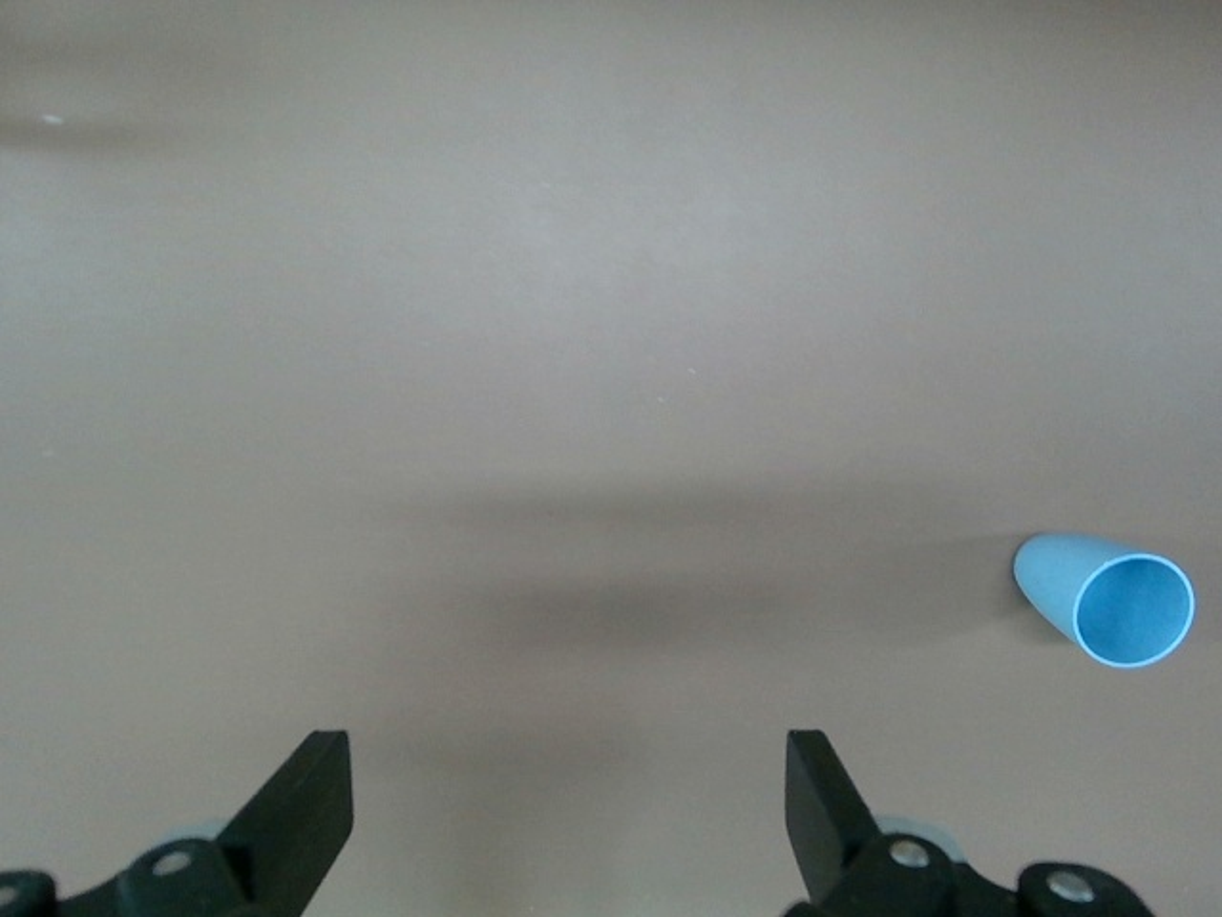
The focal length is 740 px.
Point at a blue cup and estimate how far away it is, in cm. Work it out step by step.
Position in the image: (1114, 597)
Edge pixels: (1083, 650), (1118, 543)
Size in pixels = √((1118 - 1083)² + (650 - 543)²) = 113 px
Physical size ≈ 7.9 cm
Depth = focal length · physical size / size in pixels = 740 · 7.9 / 113 = 51.7 cm
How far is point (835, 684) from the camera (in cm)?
60.6
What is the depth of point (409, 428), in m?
0.571
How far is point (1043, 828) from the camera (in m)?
0.628
